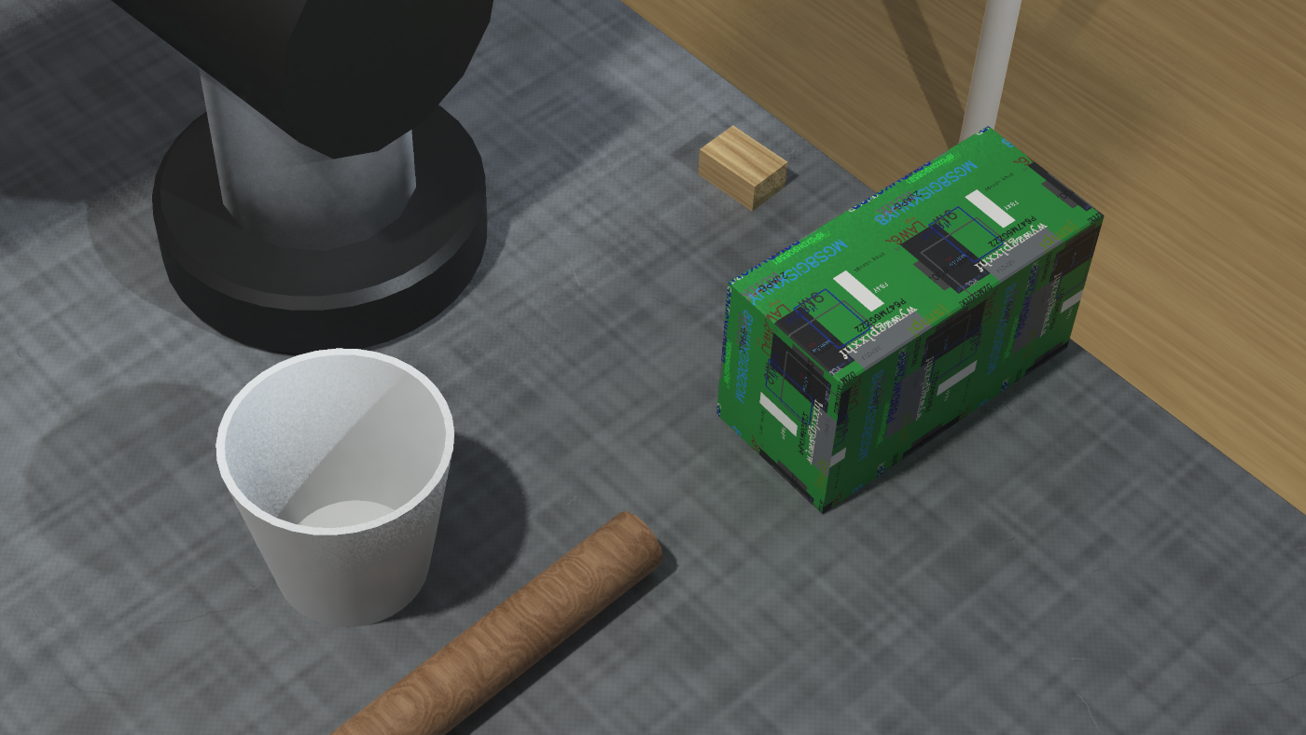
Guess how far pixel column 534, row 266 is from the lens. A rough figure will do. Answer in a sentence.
The photo places pixel column 534, row 266 at a depth of 901 millimetres.
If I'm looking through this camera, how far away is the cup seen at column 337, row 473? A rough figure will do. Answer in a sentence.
The camera sees the cup seen at column 337, row 473 at a depth of 803 millimetres.
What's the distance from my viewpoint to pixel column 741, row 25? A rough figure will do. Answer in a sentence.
The distance from the camera to pixel column 741, row 25 comes out to 1998 millimetres.
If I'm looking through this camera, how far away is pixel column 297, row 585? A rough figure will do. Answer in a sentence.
Pixel column 297, row 585 appears at a camera distance of 758 millimetres.
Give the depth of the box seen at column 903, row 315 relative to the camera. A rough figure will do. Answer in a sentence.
The box seen at column 903, row 315 is at a depth of 781 millimetres.
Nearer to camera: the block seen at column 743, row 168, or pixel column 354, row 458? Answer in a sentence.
When the block seen at column 743, row 168 and pixel column 354, row 458 are compared by distance to the camera, the closer is pixel column 354, row 458.
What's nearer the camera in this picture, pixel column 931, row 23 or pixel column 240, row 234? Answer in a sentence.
Comparing pixel column 931, row 23 and pixel column 240, row 234, the smaller distance from the camera belongs to pixel column 240, row 234.
